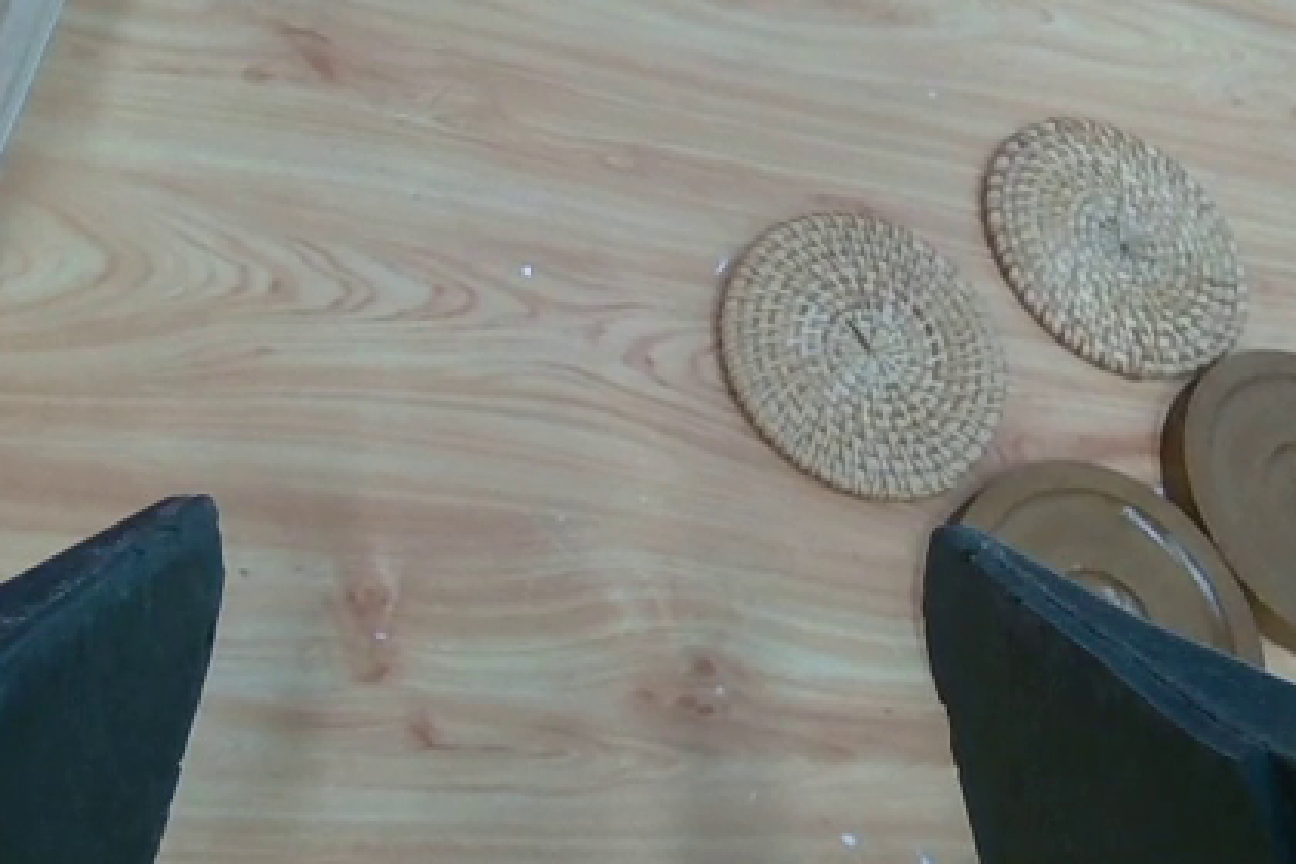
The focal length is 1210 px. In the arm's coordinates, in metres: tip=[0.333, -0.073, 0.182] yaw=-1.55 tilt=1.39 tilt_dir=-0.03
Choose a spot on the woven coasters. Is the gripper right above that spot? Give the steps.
Woven coasters: pixel (862, 356)
Spot straight below the gripper: (387, 792)
Error right in the picture: about 0.135 m
Error up in the picture: about 0.141 m
Picture right, in the arm's axes = (cos(yaw), sin(yaw)) = (cos(-1.55), sin(-1.55)) = (0.021, -1.000)
Picture up, in the arm's axes = (-sin(yaw), cos(yaw)) = (1.000, 0.021)
Move = error right * picture right + error up * picture up = 0.135 * (0.021, -1.000) + 0.141 * (1.000, 0.021) = (0.144, -0.132) m
Goal = tip + move = (0.333, -0.073) + (0.144, -0.132) = (0.477, -0.205) m
Length of the move = sqrt(0.144^2 + (-0.132)^2) = 0.195 m
Lined up (within 0.02 m)? 0.195 >= 0.02, so no
